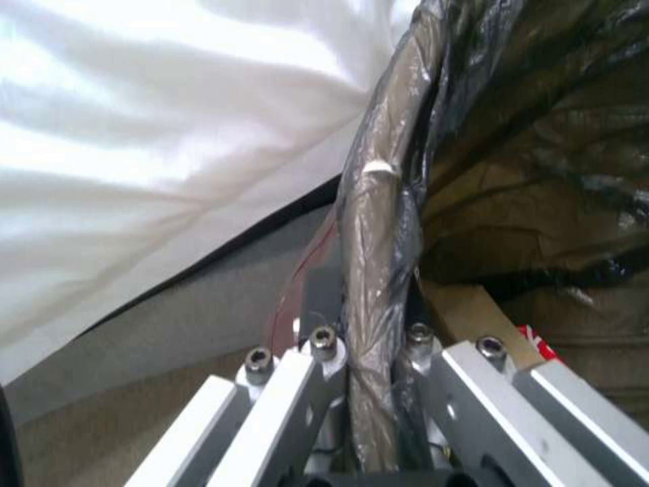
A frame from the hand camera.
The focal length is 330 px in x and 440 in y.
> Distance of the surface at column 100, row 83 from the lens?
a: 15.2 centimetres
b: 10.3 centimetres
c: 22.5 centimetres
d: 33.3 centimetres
c
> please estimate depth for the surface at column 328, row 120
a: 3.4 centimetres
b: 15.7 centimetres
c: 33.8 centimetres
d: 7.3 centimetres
c
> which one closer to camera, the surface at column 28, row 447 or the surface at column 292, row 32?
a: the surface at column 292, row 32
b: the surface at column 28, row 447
a
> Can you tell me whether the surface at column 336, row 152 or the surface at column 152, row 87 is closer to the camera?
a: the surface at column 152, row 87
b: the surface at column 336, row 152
a
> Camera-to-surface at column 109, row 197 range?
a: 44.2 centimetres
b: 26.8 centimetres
b
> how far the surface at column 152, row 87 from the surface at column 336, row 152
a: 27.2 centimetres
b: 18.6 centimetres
b
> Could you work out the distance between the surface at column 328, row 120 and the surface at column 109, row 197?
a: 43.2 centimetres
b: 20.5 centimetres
b
